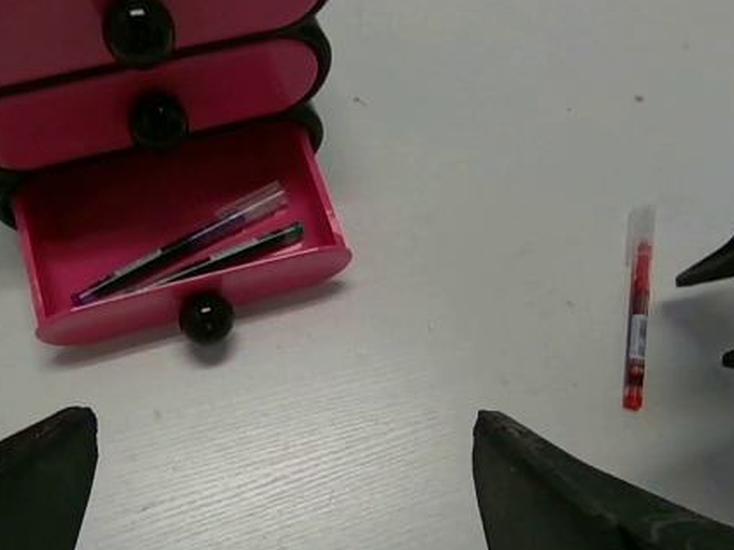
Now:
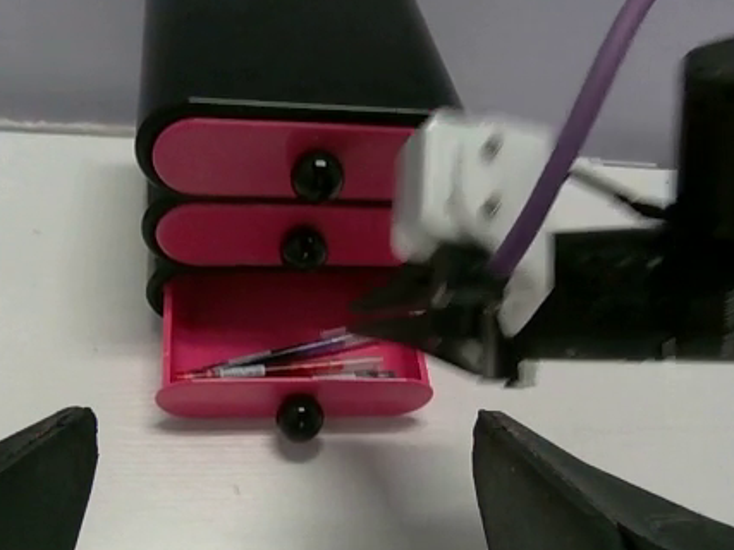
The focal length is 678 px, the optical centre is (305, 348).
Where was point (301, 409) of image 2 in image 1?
[205, 310]
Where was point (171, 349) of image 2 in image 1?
[38, 276]
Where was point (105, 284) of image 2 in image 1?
out of view
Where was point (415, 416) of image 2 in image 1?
[337, 280]
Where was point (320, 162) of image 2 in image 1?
[136, 11]
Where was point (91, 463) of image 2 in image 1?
on the gripper
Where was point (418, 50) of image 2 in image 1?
out of view
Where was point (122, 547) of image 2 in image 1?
hidden
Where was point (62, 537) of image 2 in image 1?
on the gripper
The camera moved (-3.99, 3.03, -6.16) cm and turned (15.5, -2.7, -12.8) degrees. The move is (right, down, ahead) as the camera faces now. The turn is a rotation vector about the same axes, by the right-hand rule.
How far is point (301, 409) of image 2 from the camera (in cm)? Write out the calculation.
Same point in image 1: (205, 310)
Lens distortion: small
Without the rotation = (205, 310) rotated by (-15.5, 2.7, 12.8) degrees = (226, 476)
Disparity in x = 226 - 301 = -75 px
Pixels from centre = 226 - 305 = -79 px
Depth = (focal length × move right - pixels from centre × move ahead) / disparity = (678 × (-3.99) - (-79) × (-6.16)) / (-75) = (-2705.22 - 486.64) / (-75) = -3191.86 / (-75) = 42.6 cm
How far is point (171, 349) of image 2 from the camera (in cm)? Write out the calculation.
Same point in image 1: (38, 276)
Lens distortion: small
Without the rotation = (38, 276) rotated by (-15.5, 2.7, 12.8) degrees = (77, 406)
Disparity in x = 77 - 171 = -94 px
Pixels from centre = 77 - 305 = -228 px
Depth = (focal length × move right - pixels from centre × move ahead) / disparity = (678 × (-3.99) - (-228) × (-6.16)) / (-94) = (-2705.22 - 1404.48) / (-94) = -4109.7 / (-94) = 43.7 cm
